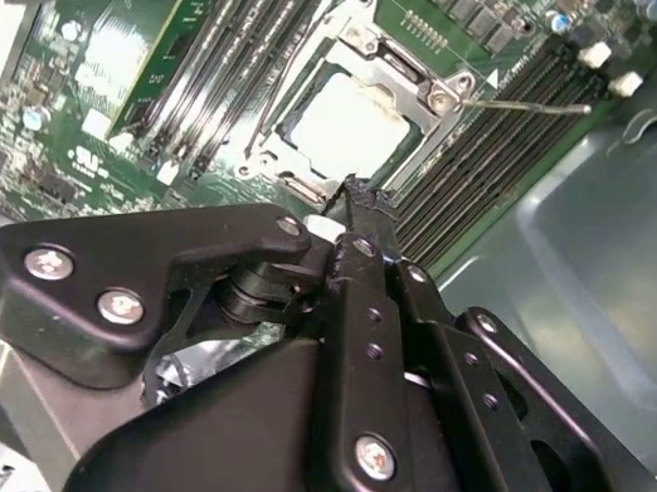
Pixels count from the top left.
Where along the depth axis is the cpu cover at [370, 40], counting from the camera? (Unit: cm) about 20.7 cm
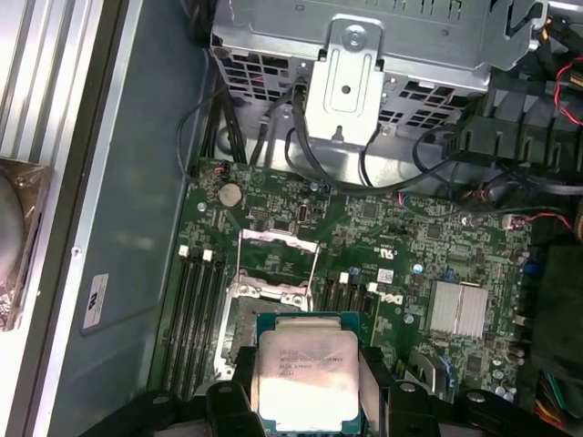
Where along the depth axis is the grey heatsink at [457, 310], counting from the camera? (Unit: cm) about 30.1 cm
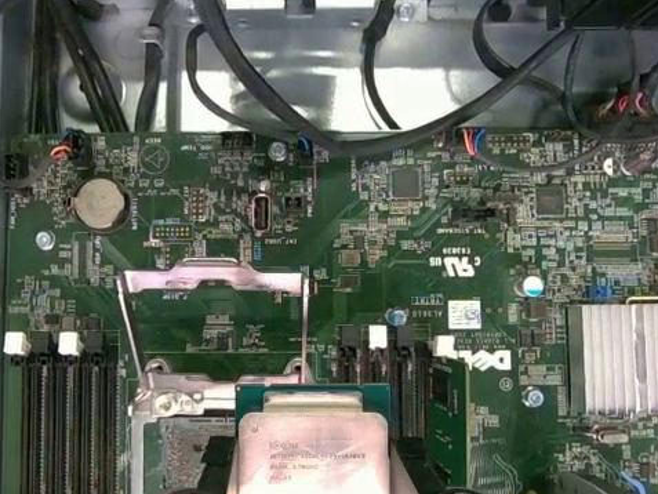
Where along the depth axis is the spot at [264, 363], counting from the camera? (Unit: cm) about 21.5 cm
